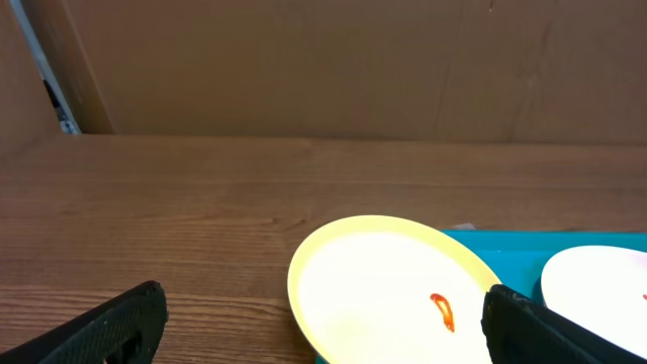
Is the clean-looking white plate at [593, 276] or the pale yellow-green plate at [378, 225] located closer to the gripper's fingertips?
pale yellow-green plate
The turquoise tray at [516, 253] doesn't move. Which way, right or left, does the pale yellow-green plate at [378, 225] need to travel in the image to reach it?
right
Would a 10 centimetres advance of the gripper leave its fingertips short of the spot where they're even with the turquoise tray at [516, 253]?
yes
